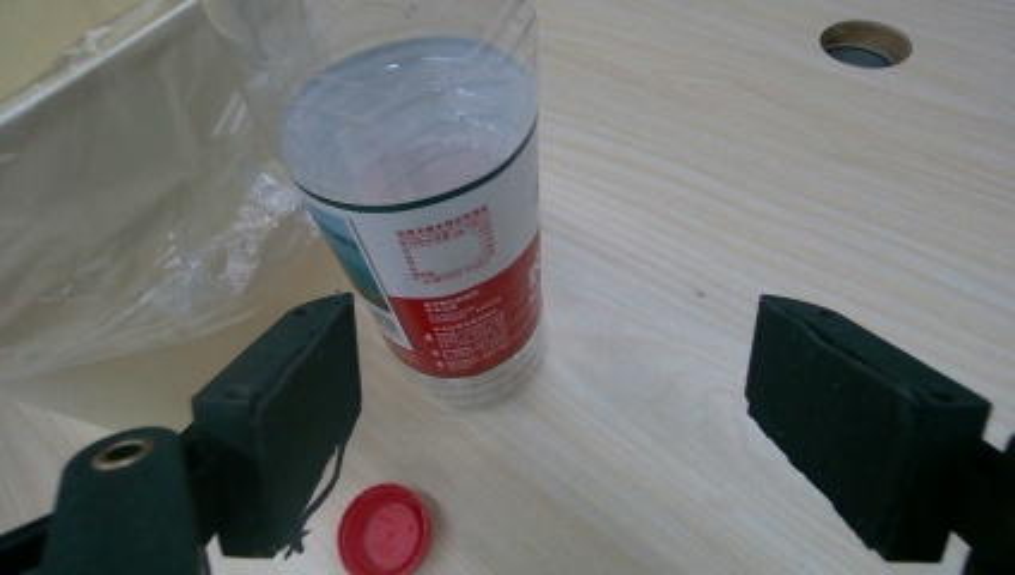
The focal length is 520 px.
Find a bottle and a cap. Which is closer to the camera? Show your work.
Bottle: pixel (444, 240), depth ≈ 12.2 cm
Cap: pixel (384, 530), depth ≈ 19.1 cm
Compare the depths: 12.2 < 19.1
Closer to the camera: bottle
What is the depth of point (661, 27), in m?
0.35
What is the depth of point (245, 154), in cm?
16.0
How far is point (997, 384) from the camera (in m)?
0.20
